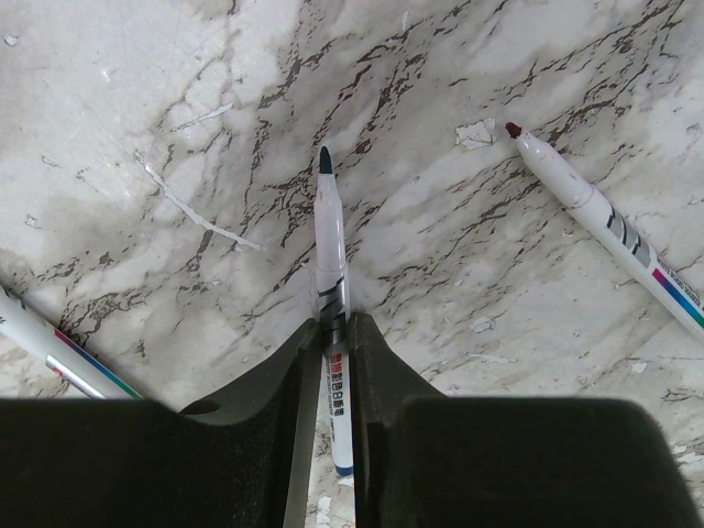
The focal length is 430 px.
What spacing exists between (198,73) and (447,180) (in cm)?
7.3

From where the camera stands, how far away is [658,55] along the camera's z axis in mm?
112

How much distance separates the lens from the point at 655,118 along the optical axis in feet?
0.40

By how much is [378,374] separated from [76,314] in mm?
110

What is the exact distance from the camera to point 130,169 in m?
0.12

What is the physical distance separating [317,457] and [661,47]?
18.6 centimetres

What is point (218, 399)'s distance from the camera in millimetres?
76

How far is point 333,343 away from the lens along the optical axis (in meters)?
0.15

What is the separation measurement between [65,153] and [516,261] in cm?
13.7

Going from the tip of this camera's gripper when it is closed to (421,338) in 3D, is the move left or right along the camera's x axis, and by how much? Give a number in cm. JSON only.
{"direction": "right", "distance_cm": 3.1}

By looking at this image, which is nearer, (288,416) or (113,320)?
(288,416)

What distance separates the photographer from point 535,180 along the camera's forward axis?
0.421 feet

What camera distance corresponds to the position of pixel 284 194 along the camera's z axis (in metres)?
0.12

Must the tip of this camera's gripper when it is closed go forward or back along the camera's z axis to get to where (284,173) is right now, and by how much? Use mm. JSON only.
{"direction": "back", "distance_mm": 27}

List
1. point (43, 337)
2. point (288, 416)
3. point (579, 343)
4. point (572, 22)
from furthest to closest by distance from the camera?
1. point (579, 343)
2. point (43, 337)
3. point (572, 22)
4. point (288, 416)

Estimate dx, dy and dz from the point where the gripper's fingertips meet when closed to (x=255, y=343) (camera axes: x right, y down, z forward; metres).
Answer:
(-0.028, 0.008, 0.004)

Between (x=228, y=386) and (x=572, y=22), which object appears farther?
(x=572, y=22)

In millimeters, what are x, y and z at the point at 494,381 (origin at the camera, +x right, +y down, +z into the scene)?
(55, 44, 171)

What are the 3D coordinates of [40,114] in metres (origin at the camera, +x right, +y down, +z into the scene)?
(-0.081, -0.040, 0.110)

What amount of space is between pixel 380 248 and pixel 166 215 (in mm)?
65

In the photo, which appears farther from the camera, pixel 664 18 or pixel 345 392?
pixel 345 392

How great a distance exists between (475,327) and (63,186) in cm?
13.8

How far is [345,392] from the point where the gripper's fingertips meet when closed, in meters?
0.03

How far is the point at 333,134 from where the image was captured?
4.62 inches

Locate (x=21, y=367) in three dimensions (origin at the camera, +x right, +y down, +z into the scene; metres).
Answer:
(-0.119, 0.035, 0.151)

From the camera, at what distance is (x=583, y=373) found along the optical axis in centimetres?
17.2

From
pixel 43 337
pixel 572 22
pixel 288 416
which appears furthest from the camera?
pixel 43 337
